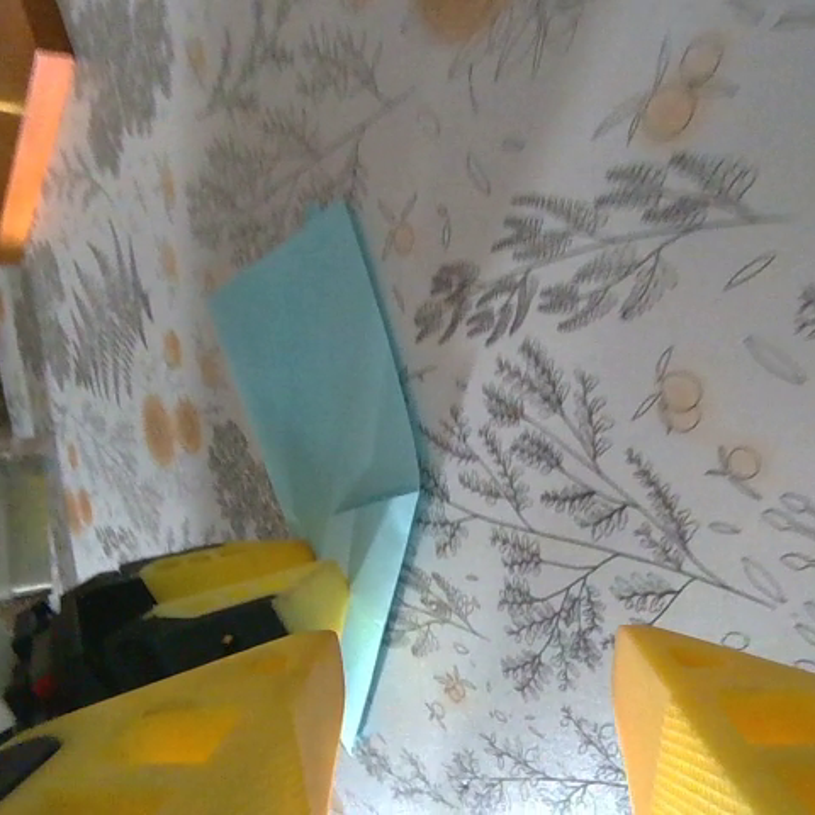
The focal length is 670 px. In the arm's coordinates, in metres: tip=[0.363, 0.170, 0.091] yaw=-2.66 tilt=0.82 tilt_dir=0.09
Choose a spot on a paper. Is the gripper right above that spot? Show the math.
Paper: at (304, 340)
Going straight down, the gripper lands at: (719, 525)
Gap right in the image ~ -0.160 m
Gap up in the image ~ 0.037 m
Image right, in the arm's axes = (cos(yaw), sin(yaw)) = (cos(-2.66), sin(-2.66)) = (-0.886, -0.463)
Image up, in the arm's axes = (-sin(yaw), cos(yaw)) = (0.463, -0.886)
Move = gap right * image right + gap up * image up = -0.160 * (-0.886, -0.463) + 0.037 * (0.463, -0.886) = (0.159, 0.041) m
Goal = tip + move = (0.363, 0.170) + (0.159, 0.041) = (0.522, 0.211) m
Length of the move = sqrt(0.159**2 + 0.041**2) = 0.164 m
Lined up (within 0.02 m)? 0.164 >= 0.02, so no
